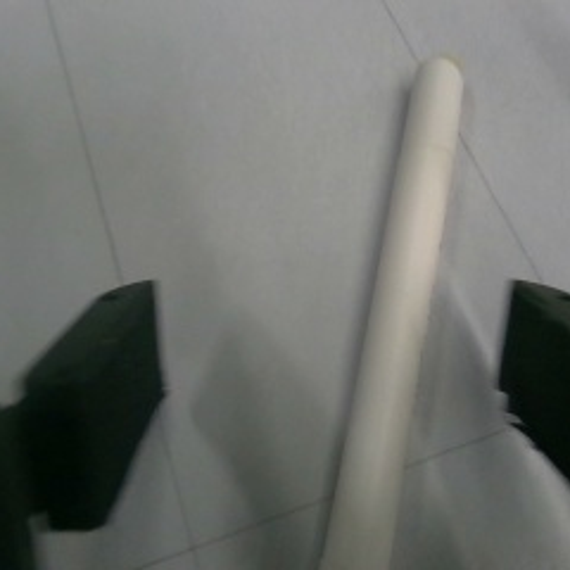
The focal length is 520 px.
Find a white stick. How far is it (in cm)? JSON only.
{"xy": [400, 321], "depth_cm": 10.7}
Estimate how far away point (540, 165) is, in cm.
12.9
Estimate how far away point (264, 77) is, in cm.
14.1
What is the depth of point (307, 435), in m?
0.110
